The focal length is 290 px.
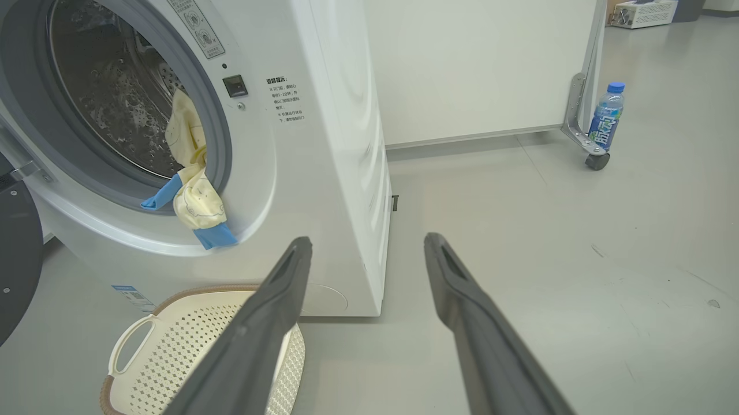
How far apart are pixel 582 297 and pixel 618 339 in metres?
0.089

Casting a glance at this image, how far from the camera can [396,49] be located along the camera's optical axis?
80.0cm

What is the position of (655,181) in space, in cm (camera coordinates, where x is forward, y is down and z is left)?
(73.7, -7.3, -75.9)

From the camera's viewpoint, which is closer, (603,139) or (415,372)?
(415,372)

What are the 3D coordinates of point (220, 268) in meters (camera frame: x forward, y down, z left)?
(0.503, 0.107, 0.265)

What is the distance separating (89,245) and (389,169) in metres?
0.802

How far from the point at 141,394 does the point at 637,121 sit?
1539 mm

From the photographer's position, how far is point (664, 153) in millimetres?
815

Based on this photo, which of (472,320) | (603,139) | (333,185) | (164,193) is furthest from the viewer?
(603,139)

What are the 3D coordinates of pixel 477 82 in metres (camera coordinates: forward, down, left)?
(0.849, -0.377, -0.320)

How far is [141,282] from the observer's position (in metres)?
0.567

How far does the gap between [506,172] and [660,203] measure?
36.8cm

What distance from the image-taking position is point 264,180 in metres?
0.387

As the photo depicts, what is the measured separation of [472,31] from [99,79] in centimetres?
85.2

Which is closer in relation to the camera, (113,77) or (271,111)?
(271,111)

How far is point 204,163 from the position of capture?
1.471ft

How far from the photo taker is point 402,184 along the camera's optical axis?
930 mm

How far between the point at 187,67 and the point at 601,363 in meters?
0.706

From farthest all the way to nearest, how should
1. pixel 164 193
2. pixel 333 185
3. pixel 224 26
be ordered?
pixel 164 193 → pixel 333 185 → pixel 224 26

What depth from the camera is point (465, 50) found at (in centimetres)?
79.6

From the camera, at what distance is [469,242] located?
0.690 m

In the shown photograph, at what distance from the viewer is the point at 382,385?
0.475 meters

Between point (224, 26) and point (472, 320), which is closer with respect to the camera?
point (472, 320)
